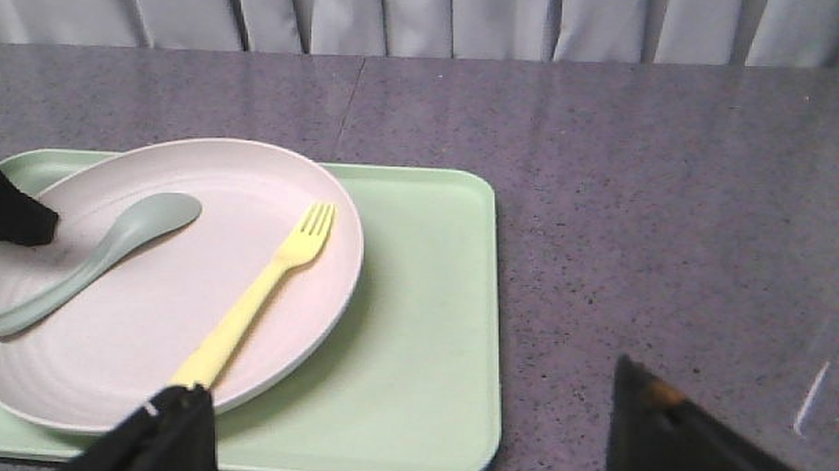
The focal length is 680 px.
fingertip approach distance the grey-green spoon at <157, 214>: 332 mm
fingertip approach distance the fork at <298, 251>: 309 mm
fingertip approach distance the plate at <77, 369>: 222 mm
the fork at <298, 251> offset from gripper (L/R): left by 67 mm
the grey-green spoon at <157, 214> offset left or right of the fingertips: left by 163 mm
the plate at <77, 369> offset from gripper (L/R): left by 175 mm
